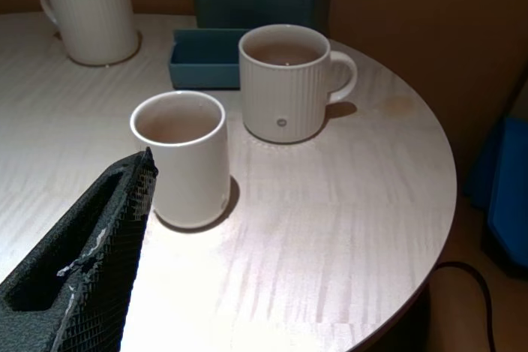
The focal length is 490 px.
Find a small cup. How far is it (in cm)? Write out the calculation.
Pixel: (179, 121)
Endpoints: (170, 91), (207, 224)
Span in pixels = √((207 - 170)² + (224 - 91)²) = 138 px
True span ≈ 11.4 cm
Distance from the camera = focal length × true span / span in pixels = 490 × 11.4 / 138 = 40.5 cm
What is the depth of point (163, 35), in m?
0.643
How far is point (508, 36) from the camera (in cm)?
66.5
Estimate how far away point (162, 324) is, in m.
0.361
